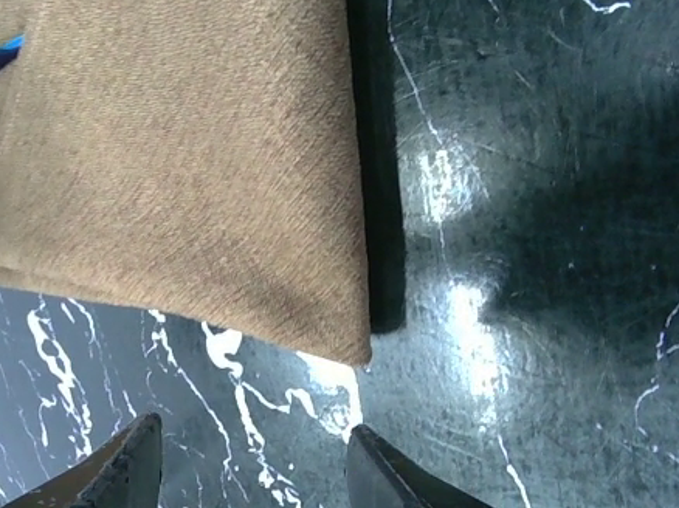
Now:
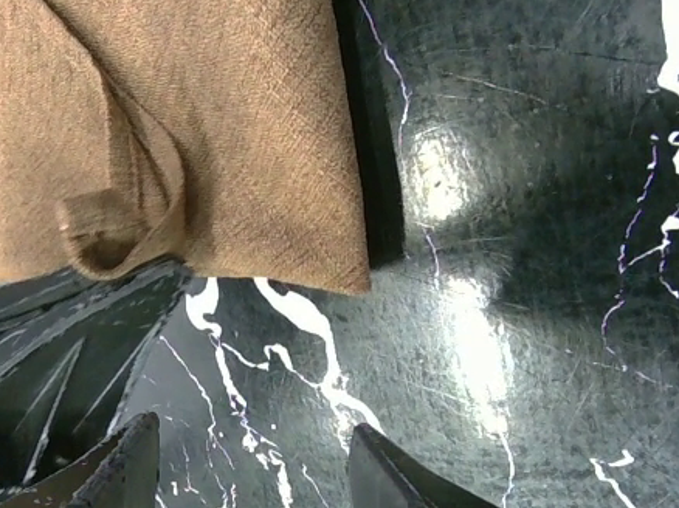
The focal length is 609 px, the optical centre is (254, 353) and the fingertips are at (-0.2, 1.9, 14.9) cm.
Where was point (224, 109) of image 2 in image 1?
[231, 179]
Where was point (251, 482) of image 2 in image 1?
out of view
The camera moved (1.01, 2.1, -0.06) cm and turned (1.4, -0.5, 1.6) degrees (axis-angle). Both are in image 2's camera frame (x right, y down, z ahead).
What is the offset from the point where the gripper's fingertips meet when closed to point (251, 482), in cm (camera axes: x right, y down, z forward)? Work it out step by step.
Same point in image 1: out of view, so can't triangulate
Depth by eye ≈ 26.2 cm
Right of the camera = (x - centre x) × depth / focal length = (251 - 254) × 26.2 / 609 = -0.1 cm
Down from the camera = (y - centre y) × depth / focal length = (482 - 353) × 26.2 / 609 = 5.5 cm
From the fingertips = (right, down, depth) - fingertips = (-0.1, 5.5, 26.2) - (-0.2, 1.9, 14.9) = (0.1, 3.6, 11.3) cm
Between the fingers? no
